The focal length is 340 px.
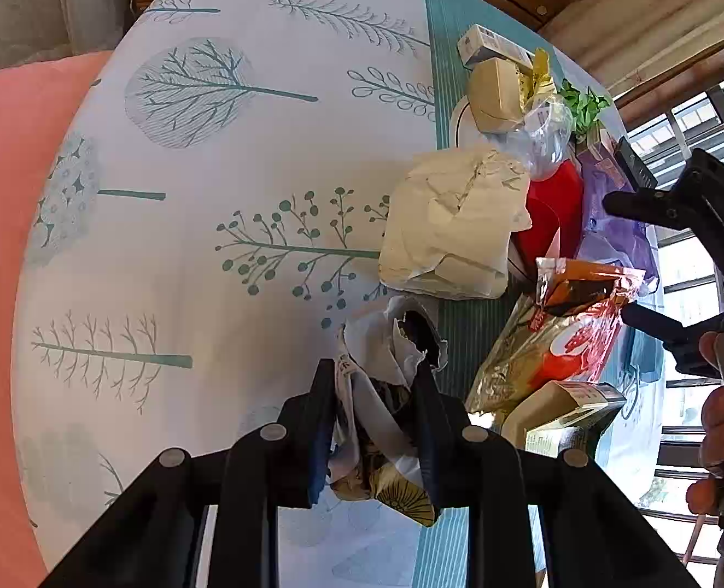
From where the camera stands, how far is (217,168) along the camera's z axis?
6.28 inches

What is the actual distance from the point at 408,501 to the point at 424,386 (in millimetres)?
40

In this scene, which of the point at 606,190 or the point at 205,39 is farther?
the point at 606,190

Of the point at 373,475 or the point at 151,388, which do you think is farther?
the point at 151,388

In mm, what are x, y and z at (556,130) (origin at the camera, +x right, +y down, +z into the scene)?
(153, -127, 209)

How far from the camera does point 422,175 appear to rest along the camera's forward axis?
0.155 m

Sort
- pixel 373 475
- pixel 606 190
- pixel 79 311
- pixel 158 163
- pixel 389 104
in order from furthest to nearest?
pixel 606 190, pixel 389 104, pixel 158 163, pixel 79 311, pixel 373 475

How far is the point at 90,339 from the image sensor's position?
0.407ft

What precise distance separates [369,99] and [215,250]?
5.59 inches

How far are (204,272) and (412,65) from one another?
220mm

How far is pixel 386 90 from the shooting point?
0.207 metres

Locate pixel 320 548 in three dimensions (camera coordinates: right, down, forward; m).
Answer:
(-0.023, 0.141, 0.146)

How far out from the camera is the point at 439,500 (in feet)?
0.217

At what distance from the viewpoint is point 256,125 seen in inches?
6.71

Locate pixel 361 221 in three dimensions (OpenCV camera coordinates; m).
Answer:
(-0.001, -0.040, 0.184)

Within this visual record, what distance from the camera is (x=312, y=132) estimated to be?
0.597 ft

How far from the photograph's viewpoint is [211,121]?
16.1 centimetres

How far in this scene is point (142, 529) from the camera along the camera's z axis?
0.153 ft

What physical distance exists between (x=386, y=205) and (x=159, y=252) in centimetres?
12.7

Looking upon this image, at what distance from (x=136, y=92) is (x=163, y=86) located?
18mm

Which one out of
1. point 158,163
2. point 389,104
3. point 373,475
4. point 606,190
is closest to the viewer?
point 373,475

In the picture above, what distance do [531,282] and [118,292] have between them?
10.18 inches

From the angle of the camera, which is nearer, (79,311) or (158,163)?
(79,311)
